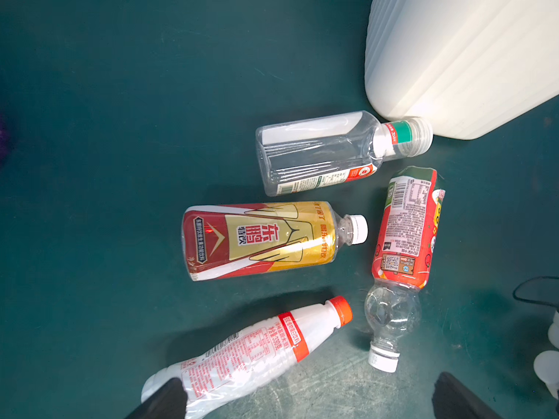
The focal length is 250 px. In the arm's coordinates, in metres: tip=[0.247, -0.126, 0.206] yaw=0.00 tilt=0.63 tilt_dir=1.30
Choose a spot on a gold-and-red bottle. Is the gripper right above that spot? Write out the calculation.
Gold-and-red bottle: pixel (261, 239)
Spot straight below the gripper: (274, 315)
Offset right in the image: about -0.015 m
Offset up in the image: about 0.069 m
Image right, in the arm's axes = (cos(yaw), sin(yaw)) = (cos(0.00), sin(0.00)) = (1.000, 0.000)
Image up, in the arm's axes = (-sin(yaw), cos(yaw)) = (0.000, 1.000)
Move = offset right * image right + offset up * image up = -0.015 * (1.000, 0.000) + 0.069 * (0.000, 1.000) = (-0.015, 0.069) m
New position = tip + move = (0.247, -0.126) + (-0.015, 0.069) = (0.232, -0.057) m
Distance to move = sqrt((-0.015)^2 + 0.069^2) = 0.071 m
Lined up (within 0.02 m)? 0.071 >= 0.02, so no
